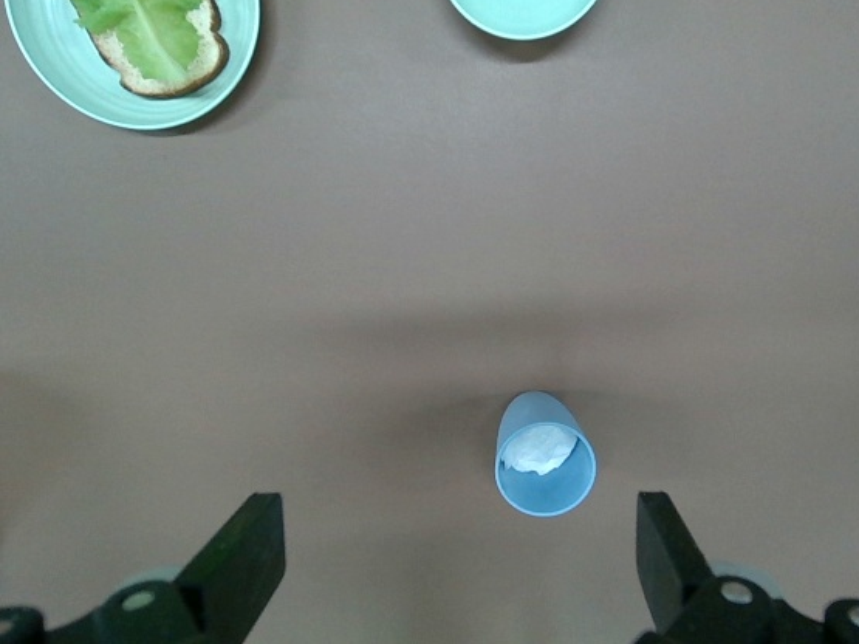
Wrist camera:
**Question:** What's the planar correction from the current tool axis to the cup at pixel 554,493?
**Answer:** Right: 5.6 centimetres, down: 14.6 centimetres

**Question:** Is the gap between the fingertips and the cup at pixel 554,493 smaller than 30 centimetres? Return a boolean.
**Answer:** False

